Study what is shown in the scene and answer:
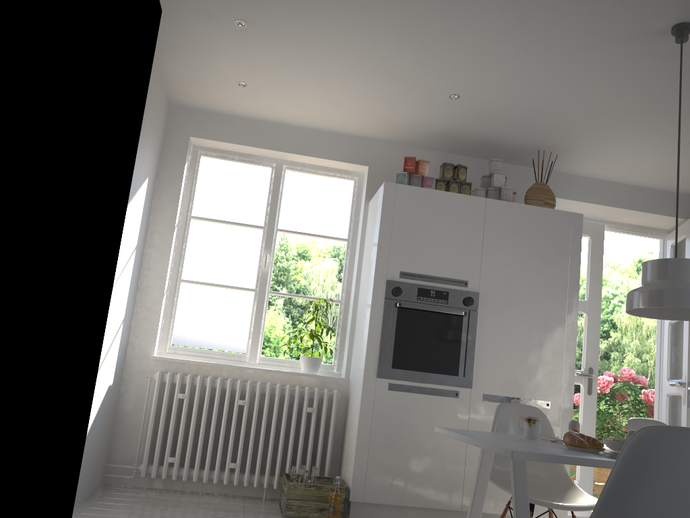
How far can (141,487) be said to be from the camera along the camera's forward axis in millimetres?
3815

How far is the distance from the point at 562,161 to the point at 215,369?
114 inches

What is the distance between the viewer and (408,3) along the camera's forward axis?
2.78 metres

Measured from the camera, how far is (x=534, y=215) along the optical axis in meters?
3.96

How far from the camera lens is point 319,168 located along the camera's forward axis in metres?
4.47

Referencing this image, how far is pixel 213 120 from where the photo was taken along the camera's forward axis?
13.9ft

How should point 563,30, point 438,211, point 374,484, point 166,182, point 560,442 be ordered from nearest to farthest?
point 560,442
point 563,30
point 374,484
point 438,211
point 166,182

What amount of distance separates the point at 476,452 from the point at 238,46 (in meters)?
2.76

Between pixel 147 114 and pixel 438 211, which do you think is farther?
pixel 438 211

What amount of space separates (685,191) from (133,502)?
14.9ft

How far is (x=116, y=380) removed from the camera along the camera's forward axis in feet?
12.3

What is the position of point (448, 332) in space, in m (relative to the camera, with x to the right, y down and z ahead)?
(0.65, 0.31, 3.75)

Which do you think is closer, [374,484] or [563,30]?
[563,30]

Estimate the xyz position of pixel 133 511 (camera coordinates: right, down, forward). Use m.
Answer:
(-1.14, 1.23, 3.21)

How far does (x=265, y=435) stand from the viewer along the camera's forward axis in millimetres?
3990

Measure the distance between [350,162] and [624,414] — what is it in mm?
3833

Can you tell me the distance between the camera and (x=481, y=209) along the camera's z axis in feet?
12.8

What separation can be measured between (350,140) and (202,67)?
121cm

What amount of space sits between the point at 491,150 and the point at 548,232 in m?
0.78

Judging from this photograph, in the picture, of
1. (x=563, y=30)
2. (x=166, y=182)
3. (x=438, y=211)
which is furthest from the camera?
(x=166, y=182)

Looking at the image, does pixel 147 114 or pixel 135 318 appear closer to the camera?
pixel 147 114

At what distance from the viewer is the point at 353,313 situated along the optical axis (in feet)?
13.8

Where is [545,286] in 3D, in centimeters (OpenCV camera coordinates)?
(131, 3, 390)
